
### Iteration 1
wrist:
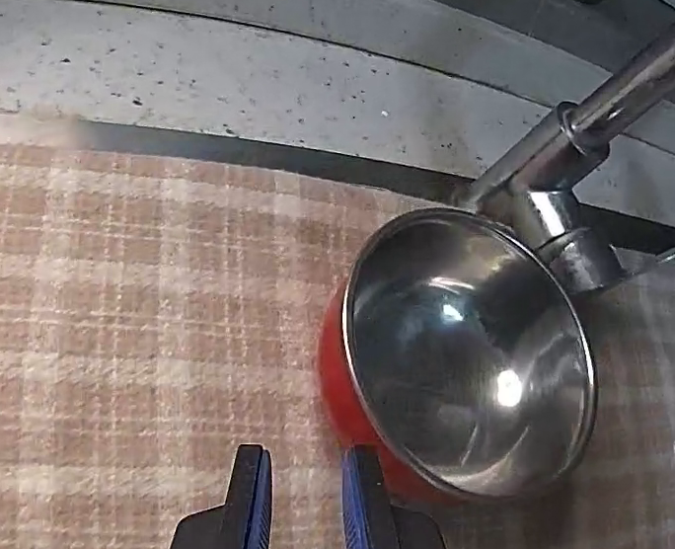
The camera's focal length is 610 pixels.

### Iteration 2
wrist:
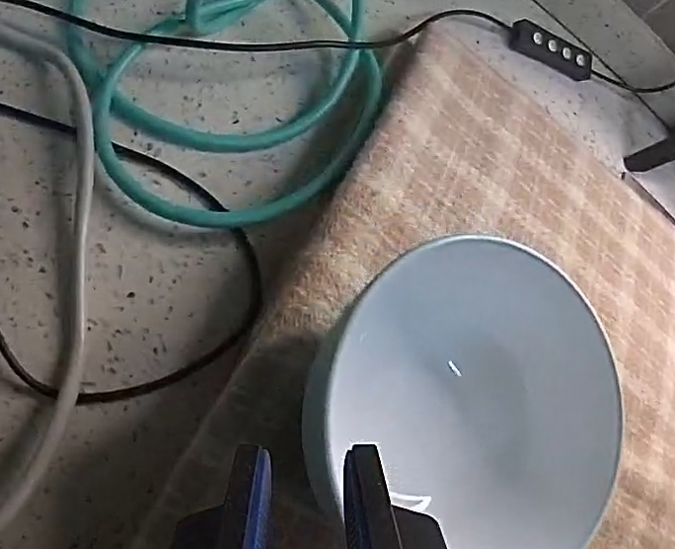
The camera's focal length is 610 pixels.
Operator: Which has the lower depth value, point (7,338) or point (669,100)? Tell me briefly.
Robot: Closer: point (7,338)
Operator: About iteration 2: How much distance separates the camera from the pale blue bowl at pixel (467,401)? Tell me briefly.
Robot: 7.2 inches from the camera.
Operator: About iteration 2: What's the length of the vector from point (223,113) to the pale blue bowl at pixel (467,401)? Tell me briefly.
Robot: Estimated: 6.4 inches.
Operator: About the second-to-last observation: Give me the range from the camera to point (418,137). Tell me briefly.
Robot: 14.7 inches from the camera.
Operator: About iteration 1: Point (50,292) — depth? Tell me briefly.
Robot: It's 8.2 inches away.
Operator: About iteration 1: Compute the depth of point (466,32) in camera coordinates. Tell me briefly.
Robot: 15.2 inches.
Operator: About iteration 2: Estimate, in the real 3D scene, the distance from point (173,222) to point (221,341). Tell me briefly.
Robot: Roughly 2.0 inches in a straight line.
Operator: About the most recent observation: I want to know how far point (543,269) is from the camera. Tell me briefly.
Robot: I'd say 7.3 inches.
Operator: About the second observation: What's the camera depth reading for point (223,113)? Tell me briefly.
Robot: 10.3 inches.
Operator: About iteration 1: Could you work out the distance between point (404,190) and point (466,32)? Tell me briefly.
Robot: Roughly 5.3 inches in a straight line.
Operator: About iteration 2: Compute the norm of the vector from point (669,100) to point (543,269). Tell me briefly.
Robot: Around 13.5 inches, point to point.
